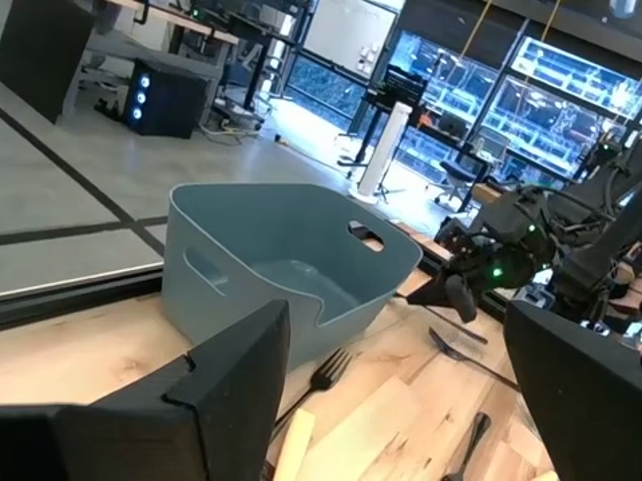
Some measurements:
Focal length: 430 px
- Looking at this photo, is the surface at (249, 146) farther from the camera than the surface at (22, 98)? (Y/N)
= Y
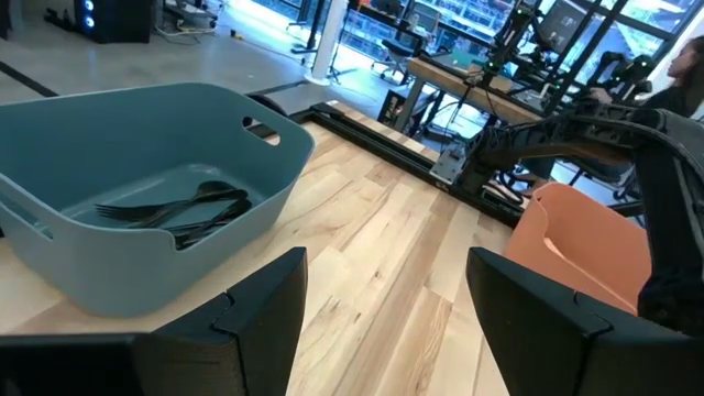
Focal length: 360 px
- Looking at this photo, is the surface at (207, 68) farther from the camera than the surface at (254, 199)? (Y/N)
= Y
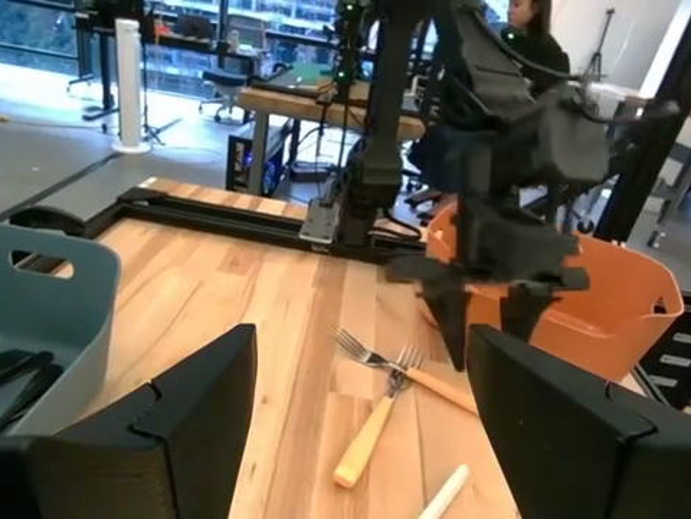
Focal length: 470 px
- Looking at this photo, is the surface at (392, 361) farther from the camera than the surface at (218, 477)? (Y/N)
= Y
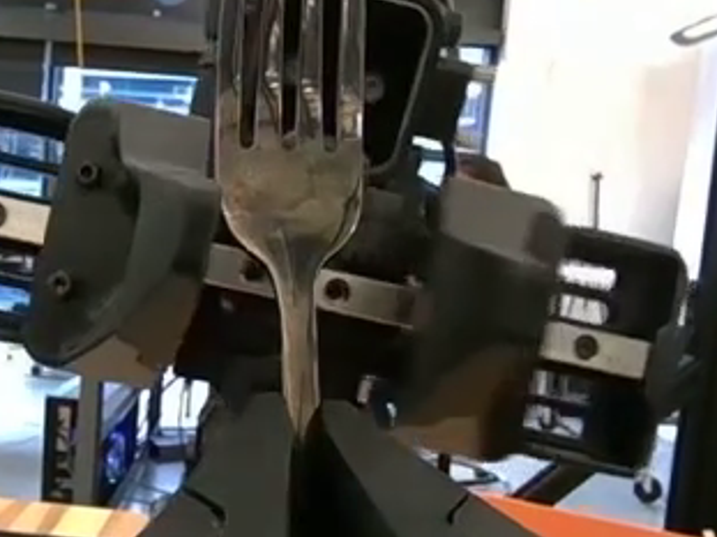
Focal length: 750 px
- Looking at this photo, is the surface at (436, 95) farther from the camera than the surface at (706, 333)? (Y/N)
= N
